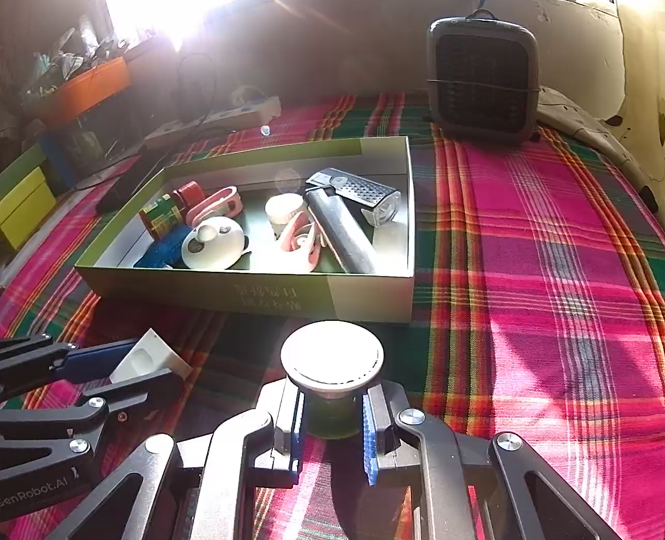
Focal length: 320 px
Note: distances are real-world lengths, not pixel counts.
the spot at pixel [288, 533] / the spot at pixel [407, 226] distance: 18.4 centimeters
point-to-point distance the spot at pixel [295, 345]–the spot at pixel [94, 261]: 20.5 centimeters
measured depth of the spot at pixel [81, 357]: 12.4 centimeters
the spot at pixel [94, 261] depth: 20.2 centimeters
